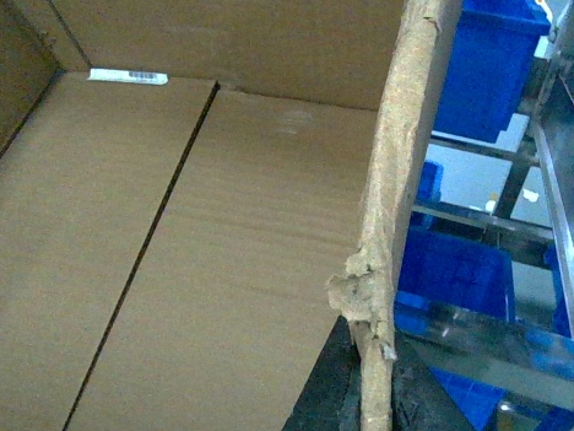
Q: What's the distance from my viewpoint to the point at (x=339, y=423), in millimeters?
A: 69 millimeters
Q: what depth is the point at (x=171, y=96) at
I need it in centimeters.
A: 37.4 centimeters
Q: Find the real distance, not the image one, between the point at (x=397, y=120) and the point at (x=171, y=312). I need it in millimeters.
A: 230 millimeters
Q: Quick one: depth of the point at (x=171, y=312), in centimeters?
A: 28.9 centimeters
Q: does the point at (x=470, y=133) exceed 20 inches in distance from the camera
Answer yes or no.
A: yes
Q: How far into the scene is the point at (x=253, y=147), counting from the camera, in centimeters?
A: 34.1 centimeters
